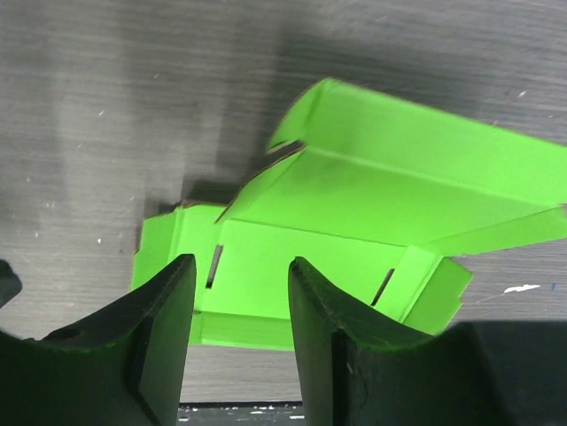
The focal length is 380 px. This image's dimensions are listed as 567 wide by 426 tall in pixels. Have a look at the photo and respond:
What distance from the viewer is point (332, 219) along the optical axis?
0.22 m

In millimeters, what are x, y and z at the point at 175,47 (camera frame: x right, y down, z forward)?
(-49, -75, 170)

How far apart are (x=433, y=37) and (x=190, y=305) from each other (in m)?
0.17

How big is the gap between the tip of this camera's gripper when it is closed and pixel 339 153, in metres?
0.06

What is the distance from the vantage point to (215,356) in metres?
0.30

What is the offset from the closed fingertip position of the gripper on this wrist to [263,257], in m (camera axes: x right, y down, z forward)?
(0.004, 0.009, 0.097)

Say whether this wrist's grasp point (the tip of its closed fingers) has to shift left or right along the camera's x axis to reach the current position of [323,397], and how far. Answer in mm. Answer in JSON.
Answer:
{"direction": "right", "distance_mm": 26}

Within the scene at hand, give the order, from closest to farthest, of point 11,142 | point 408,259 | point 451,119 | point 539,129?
point 451,119
point 11,142
point 539,129
point 408,259

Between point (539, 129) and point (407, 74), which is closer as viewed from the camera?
point (407, 74)

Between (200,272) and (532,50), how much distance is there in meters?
0.22

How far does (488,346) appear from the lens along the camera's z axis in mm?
35

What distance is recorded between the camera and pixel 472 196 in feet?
0.54

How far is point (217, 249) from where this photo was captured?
23.6 centimetres

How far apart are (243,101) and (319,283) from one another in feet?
0.37

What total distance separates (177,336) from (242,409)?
0.28 m

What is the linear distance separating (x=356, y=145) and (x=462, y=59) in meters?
0.11

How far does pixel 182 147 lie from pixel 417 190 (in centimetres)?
11.5

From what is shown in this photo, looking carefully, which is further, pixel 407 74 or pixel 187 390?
pixel 187 390

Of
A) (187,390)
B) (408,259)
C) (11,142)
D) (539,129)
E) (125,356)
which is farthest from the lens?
(187,390)

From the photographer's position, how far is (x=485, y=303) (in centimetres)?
31.9

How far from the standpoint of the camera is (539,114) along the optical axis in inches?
9.01

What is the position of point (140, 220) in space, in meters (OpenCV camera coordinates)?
(-0.083, 0.004, 0.215)

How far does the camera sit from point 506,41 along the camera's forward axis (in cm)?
20.0

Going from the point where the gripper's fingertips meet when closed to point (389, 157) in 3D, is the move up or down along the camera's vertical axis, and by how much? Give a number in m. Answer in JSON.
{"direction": "up", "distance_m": 0.039}

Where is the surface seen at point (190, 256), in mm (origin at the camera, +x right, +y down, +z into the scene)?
(-36, 17, 144)

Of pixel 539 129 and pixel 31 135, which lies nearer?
pixel 31 135

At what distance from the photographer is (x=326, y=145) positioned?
0.428ft
